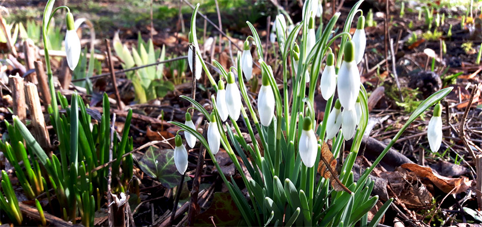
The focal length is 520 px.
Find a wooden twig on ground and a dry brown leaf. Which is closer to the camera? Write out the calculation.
Wooden twig on ground: at (113, 75), depth: about 44.8 cm
Dry brown leaf: at (440, 179), depth: about 33.9 cm
Comparison: 33.9 < 44.8
Closer to the camera: dry brown leaf
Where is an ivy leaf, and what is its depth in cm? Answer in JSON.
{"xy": [161, 166], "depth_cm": 36.7}
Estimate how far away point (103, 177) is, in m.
0.35
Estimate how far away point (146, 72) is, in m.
0.54
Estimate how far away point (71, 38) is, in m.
0.28
